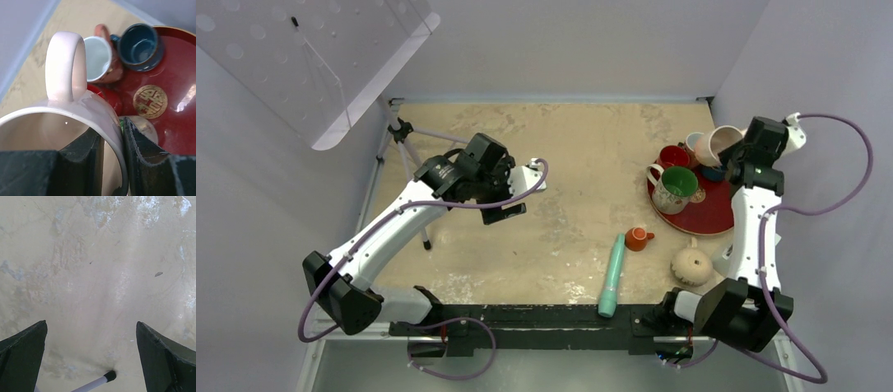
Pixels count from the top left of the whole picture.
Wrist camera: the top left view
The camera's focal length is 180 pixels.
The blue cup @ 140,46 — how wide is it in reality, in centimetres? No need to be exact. The true width of the blue cup @ 140,46 is 8cm.
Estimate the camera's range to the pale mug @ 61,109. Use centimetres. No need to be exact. The pale mug @ 61,109 lies at roughly 10cm from the camera.
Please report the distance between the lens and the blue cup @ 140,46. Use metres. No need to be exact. The blue cup @ 140,46 has a depth from the camera of 0.38m.
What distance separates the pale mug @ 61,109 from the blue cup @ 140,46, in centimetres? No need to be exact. The distance from the pale mug @ 61,109 to the blue cup @ 140,46 is 32cm.
